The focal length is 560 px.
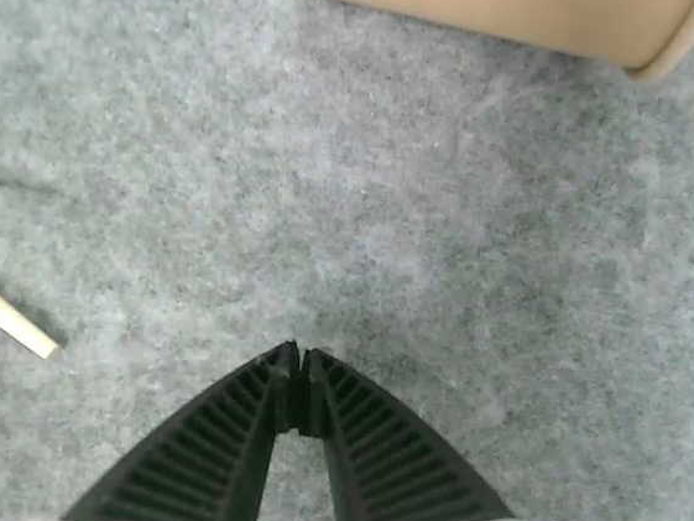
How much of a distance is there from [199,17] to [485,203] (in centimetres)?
8.6

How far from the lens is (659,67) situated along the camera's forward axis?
0.353 ft

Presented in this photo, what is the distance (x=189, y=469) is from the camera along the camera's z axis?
8.8 centimetres

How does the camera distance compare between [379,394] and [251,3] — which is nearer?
[379,394]

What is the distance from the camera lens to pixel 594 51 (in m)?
0.11

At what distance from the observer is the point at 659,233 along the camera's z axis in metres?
0.14

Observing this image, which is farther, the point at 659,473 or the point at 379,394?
the point at 659,473

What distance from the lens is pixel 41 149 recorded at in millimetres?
139

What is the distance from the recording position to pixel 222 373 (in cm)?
13.3

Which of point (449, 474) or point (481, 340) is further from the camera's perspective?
point (481, 340)

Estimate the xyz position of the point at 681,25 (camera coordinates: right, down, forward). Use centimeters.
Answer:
(5.8, -4.1, 9.9)

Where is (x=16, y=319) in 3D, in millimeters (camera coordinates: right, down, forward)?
(-77, 14, 131)

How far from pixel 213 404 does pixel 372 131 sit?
0.08m

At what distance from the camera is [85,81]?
141mm

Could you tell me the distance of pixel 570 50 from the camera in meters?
0.11

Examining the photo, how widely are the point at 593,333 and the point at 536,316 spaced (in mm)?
14

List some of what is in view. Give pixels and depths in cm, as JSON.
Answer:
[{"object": "paper cup", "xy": [516, 5], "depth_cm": 10.6}]

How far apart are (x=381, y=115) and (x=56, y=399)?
0.342 feet
